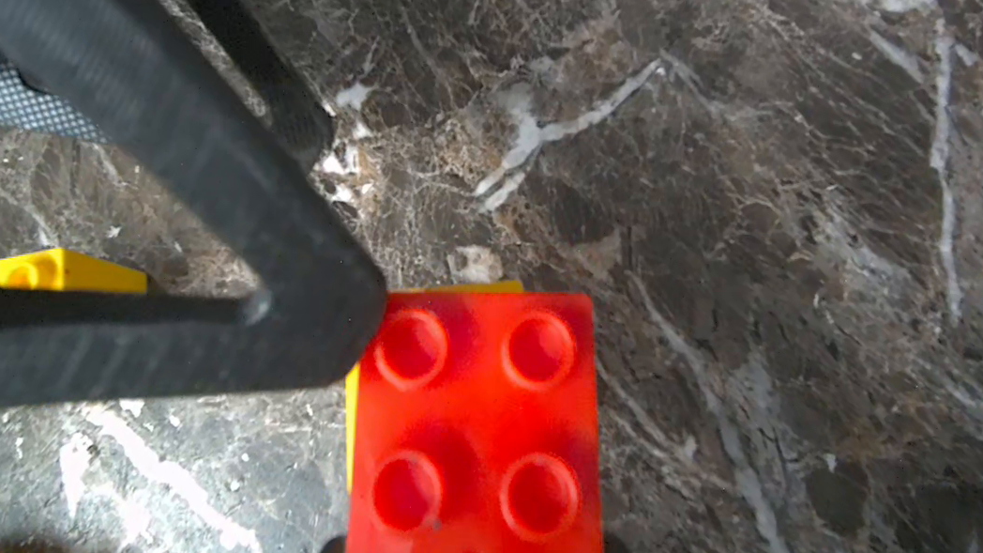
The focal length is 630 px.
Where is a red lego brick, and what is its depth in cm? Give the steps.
Location: (474, 534)
Edges: (350, 523), (600, 523)
Apparent span = 600 - 350 = 250 px
Actual span ~ 3.0 cm
Distance from the camera = focal length * actual span / apparent span = 630 * 3.0 / 250 = 7.6 cm
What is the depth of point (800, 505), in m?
0.168
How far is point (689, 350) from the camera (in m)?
0.179
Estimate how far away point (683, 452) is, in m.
0.173
